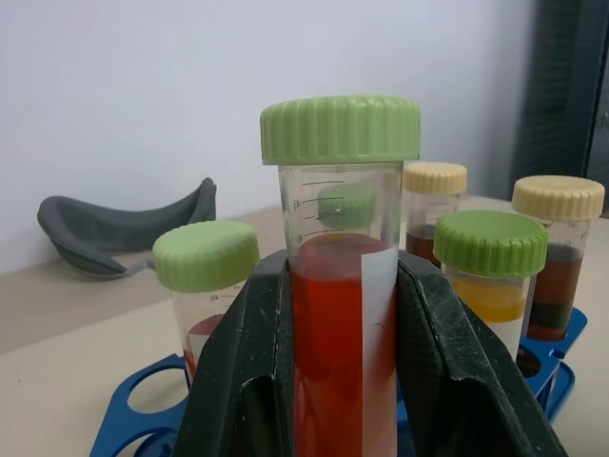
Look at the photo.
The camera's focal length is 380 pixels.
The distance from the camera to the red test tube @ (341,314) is 75 mm.
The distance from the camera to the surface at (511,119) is 942 mm.
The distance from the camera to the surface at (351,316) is 75 mm.
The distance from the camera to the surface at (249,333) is 64 mm.
